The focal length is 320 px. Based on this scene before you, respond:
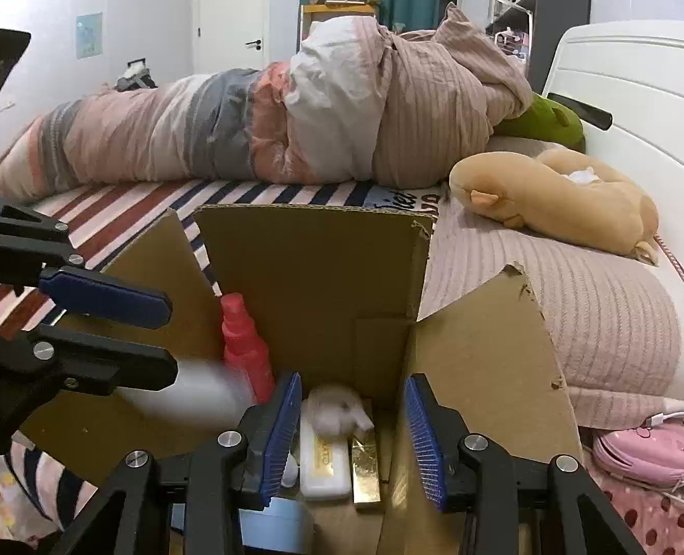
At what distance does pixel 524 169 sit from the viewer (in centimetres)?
33.2

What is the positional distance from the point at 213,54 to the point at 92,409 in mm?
3681

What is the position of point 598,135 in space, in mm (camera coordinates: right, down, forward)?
(673, -395, 574)

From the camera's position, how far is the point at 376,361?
20.8cm

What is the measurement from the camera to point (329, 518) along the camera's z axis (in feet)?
0.567

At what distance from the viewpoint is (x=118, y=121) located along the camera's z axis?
1.740 ft

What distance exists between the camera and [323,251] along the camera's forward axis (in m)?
0.165

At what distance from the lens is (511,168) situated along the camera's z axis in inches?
13.39

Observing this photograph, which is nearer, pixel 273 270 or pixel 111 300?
pixel 111 300

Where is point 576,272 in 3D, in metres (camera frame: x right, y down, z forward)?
(0.225, -0.010, 0.246)

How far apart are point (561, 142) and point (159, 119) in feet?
3.040

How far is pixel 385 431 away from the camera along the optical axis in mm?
222

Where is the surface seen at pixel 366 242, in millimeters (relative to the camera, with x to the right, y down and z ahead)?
(12, -18, 157)

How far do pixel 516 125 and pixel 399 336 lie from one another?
0.640 meters

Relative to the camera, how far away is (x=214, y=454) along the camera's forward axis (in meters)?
0.066

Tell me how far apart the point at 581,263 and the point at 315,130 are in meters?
0.453

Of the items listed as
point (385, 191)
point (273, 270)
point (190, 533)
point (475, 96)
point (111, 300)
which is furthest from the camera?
point (385, 191)

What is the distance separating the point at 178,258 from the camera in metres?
0.174

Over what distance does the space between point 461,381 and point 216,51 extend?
370.1cm

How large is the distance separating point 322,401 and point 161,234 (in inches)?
6.22

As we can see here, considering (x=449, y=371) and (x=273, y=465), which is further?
(x=449, y=371)

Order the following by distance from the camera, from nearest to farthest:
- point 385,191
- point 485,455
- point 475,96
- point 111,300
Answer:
point 485,455
point 111,300
point 475,96
point 385,191

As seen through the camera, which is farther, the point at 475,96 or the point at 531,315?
the point at 475,96
